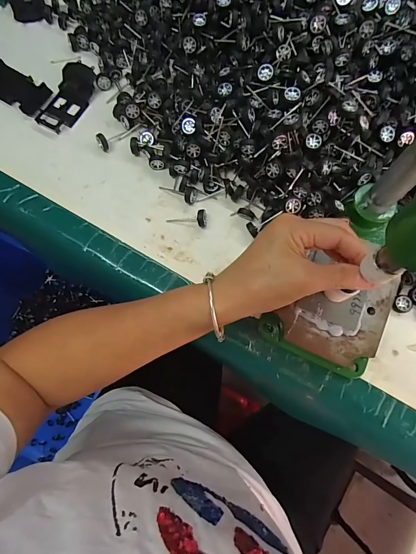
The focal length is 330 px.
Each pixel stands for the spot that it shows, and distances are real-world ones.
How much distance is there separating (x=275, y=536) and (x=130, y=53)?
56.1cm

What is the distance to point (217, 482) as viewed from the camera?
0.32 meters

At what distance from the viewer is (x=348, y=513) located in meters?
0.88

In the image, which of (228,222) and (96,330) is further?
(228,222)

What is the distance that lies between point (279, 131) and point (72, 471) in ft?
1.18

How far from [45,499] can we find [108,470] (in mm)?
51

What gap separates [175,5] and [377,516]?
1160 millimetres

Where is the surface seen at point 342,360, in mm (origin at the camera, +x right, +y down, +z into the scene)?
(130, 81, 321)

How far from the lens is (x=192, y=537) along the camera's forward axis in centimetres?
22.0

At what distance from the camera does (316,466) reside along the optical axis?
493 mm

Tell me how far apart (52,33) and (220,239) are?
38.0 cm

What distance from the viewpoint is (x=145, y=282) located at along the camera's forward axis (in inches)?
14.84

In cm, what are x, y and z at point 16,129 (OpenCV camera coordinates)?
(-24.4, -18.8, 42.4)

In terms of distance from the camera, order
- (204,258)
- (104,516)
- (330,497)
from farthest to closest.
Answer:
(330,497) > (204,258) > (104,516)

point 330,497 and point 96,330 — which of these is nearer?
point 96,330

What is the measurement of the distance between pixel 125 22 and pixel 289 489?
694 millimetres

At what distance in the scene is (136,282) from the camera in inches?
14.96

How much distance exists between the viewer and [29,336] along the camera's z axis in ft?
0.96

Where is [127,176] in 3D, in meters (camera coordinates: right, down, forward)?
(-0.099, -0.124, 0.410)

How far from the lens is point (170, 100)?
15.63 inches

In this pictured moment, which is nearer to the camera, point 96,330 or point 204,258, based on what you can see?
point 96,330

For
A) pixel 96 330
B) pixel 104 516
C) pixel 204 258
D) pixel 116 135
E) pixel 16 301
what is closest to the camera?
pixel 104 516

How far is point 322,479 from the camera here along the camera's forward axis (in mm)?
494
